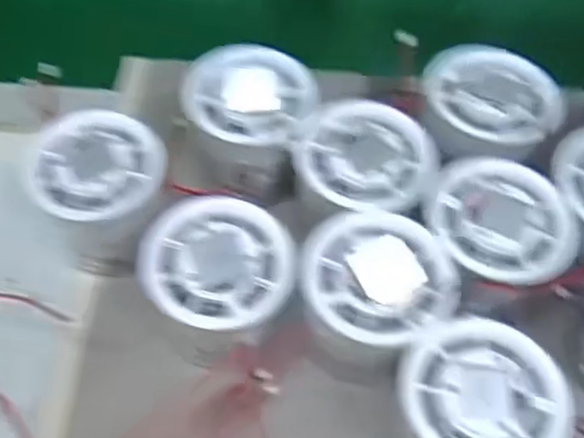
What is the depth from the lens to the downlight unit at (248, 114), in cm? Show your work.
Opposite edges: (252, 44), (253, 199)
True span parallel to the image plane: about 7.5 cm
Span in pixels = sqrt((253 - 252)^2 + (199 - 44)^2) = 155 px
Focal length: about 680 px
Depth = focal length * true span / span in pixels = 680 * 7.5 / 155 = 32.9 cm
